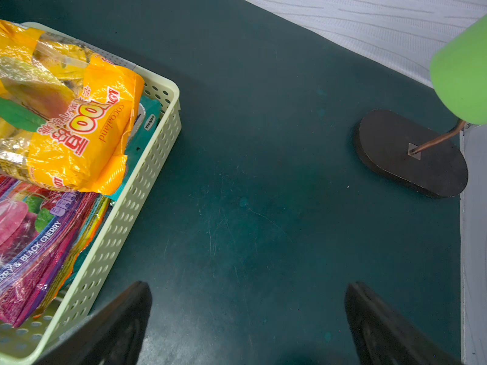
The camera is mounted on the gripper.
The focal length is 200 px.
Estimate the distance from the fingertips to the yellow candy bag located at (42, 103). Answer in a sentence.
The separation between the fingertips and the yellow candy bag located at (42, 103) measures 25.8cm.

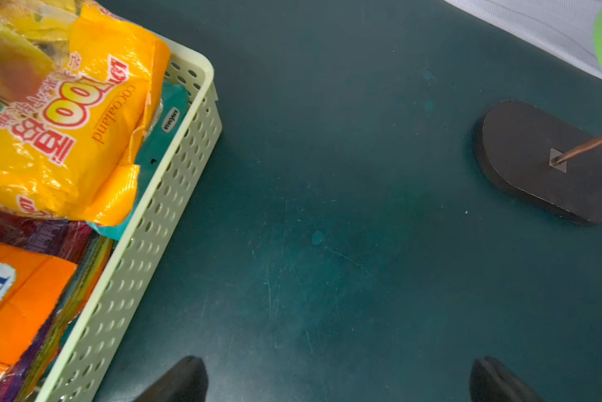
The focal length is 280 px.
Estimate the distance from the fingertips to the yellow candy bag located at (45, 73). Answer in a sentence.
The separation between the fingertips and the yellow candy bag located at (45, 73) measures 24.3cm.

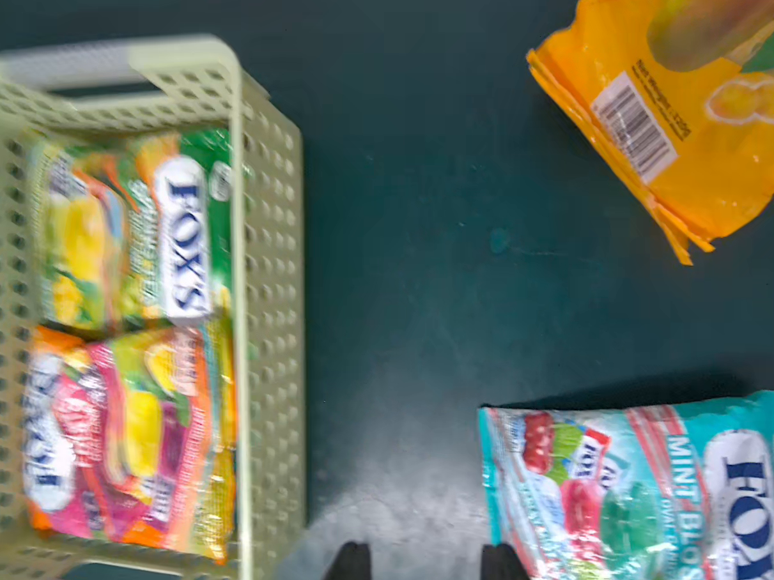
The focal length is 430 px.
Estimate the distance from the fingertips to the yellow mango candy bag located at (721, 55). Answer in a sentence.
The separation between the fingertips and the yellow mango candy bag located at (721, 55) measures 25.4cm.

